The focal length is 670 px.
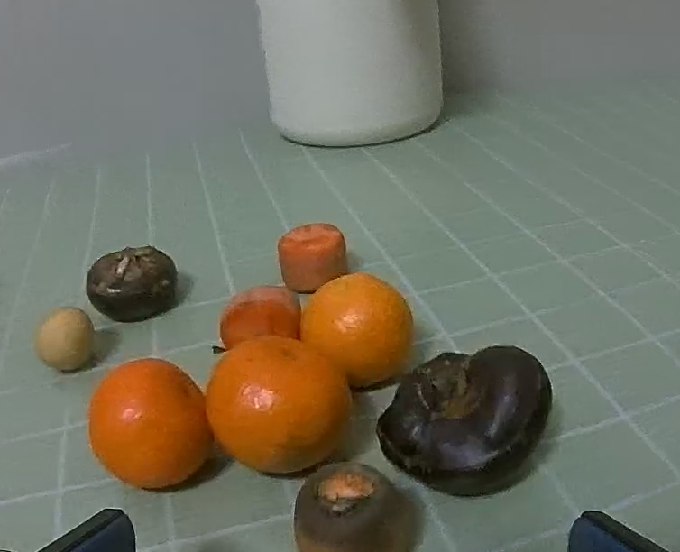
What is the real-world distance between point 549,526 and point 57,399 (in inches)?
7.43

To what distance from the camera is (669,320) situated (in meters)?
0.252

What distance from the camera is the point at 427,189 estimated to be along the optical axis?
38.9cm

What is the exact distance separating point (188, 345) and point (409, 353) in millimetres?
96

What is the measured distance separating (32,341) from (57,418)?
67 millimetres

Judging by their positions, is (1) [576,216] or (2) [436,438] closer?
(2) [436,438]

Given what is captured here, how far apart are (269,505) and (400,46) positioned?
34.1cm

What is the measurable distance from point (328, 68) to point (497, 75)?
226 millimetres

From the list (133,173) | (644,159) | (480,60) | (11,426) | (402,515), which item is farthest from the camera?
(480,60)

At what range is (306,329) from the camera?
228 millimetres

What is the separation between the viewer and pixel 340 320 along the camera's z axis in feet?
0.723

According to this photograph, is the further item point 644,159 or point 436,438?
point 644,159

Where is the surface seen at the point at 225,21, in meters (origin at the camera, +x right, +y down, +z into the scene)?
(-0.094, -0.214, 0.529)

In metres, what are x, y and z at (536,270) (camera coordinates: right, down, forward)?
(0.089, -0.004, 0.297)

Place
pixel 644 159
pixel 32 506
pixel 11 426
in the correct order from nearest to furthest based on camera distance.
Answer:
1. pixel 32 506
2. pixel 11 426
3. pixel 644 159

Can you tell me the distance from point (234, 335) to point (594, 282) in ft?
0.516

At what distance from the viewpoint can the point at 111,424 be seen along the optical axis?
18.5cm

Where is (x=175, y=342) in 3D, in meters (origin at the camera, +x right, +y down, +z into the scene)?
(-0.069, 0.027, 0.275)

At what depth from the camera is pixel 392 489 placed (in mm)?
162

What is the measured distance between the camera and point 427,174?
41.1cm

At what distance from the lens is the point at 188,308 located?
299 millimetres

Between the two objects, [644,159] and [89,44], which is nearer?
[644,159]

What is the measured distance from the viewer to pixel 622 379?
22.4 centimetres
